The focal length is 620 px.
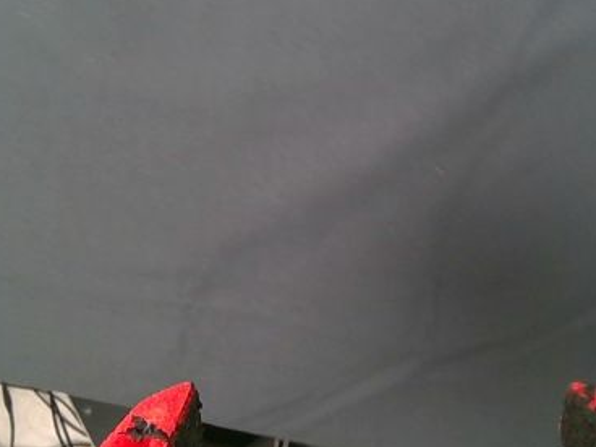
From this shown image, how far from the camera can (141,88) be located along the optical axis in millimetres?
278

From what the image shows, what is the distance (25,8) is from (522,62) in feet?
0.70

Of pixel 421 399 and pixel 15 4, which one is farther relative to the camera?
pixel 421 399

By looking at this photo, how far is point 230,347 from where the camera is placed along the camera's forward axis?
1.003 feet

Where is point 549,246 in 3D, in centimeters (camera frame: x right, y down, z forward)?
(11.6, 1.1, 27.9)

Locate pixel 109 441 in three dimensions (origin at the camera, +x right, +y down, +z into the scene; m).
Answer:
(-0.024, 0.027, 0.078)

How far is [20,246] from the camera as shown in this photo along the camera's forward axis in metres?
0.30

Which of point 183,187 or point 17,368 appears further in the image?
point 17,368

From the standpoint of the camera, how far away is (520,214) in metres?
0.28

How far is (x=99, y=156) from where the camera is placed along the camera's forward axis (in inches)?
11.37

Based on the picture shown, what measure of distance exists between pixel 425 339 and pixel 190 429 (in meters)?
0.23

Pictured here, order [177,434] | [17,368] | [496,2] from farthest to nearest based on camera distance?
[17,368] → [496,2] → [177,434]

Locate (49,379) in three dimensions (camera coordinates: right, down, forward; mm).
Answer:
(-126, 80, 319)

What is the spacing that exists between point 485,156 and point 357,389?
129 millimetres

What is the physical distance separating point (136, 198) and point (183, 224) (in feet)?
0.08

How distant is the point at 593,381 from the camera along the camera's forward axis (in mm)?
294

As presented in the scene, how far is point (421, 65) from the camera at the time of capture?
0.878 feet

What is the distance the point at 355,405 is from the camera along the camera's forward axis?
1.012ft

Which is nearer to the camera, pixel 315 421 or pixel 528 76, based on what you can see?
pixel 528 76

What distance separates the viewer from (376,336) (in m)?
0.30

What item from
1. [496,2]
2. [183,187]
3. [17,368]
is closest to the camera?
[496,2]

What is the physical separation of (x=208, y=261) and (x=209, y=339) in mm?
40

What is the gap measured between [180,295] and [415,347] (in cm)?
11.6
